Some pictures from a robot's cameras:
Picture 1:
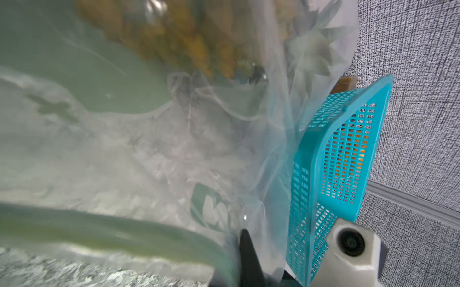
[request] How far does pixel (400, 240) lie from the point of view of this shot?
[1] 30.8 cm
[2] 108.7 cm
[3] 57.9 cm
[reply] 3
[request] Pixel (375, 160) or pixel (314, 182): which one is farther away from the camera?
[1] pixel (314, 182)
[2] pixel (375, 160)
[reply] 2
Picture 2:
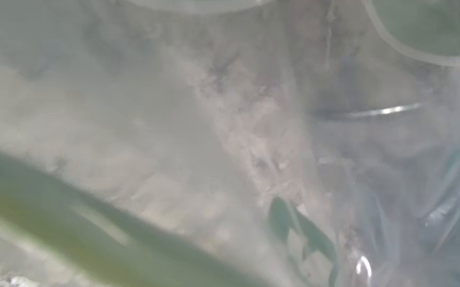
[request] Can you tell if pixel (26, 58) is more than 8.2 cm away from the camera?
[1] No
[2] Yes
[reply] 2
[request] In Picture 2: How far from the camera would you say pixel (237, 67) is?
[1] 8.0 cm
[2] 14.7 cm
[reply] 2
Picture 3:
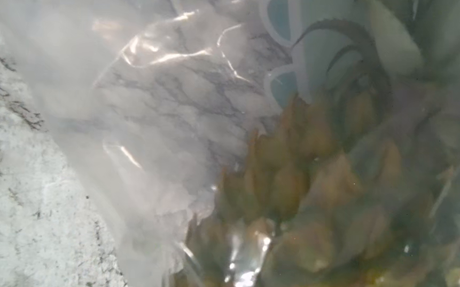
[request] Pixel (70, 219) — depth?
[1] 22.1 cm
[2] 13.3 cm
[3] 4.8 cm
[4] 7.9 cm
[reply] 1
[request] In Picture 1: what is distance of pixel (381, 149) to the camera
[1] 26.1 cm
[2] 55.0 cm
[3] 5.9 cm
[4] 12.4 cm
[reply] 2
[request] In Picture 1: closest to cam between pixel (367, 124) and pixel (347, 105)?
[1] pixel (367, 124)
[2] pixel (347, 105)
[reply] 2
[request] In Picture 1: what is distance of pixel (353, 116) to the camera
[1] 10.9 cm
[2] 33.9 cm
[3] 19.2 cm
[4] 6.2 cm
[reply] 2
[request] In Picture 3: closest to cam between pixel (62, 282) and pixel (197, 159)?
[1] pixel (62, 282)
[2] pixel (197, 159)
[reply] 2
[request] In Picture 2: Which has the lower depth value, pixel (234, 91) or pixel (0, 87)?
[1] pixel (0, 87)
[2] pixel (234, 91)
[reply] 1
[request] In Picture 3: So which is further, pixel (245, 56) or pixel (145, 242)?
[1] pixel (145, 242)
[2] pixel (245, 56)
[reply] 1
